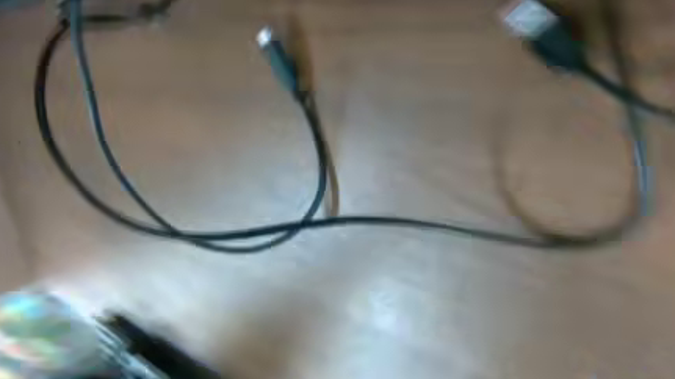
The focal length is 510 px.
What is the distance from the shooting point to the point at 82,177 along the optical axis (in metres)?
0.58

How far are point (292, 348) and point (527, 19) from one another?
0.28 meters

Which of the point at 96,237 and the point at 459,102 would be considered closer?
the point at 459,102

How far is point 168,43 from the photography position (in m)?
0.37

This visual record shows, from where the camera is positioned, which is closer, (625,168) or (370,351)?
(625,168)

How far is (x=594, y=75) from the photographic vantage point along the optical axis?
17.3 cm

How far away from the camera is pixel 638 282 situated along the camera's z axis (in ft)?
0.59

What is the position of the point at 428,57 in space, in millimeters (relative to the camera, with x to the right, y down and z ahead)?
(39, -56, 219)

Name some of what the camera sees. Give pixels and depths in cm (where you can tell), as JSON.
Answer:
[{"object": "thin cable", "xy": [248, 234]}, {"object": "metal-tipped plug", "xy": [536, 19], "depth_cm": 18.2}]

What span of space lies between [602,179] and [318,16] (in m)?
0.15

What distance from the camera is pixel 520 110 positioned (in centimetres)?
19.5

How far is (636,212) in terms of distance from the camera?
0.17 m

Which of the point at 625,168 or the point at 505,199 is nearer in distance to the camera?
the point at 625,168

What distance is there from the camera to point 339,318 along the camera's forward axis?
317 mm

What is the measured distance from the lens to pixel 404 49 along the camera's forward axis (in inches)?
8.92

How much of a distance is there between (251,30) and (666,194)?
22.7 cm

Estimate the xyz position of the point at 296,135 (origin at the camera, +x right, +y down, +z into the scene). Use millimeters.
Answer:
(-23, -31, 296)

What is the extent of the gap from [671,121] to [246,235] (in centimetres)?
27.5
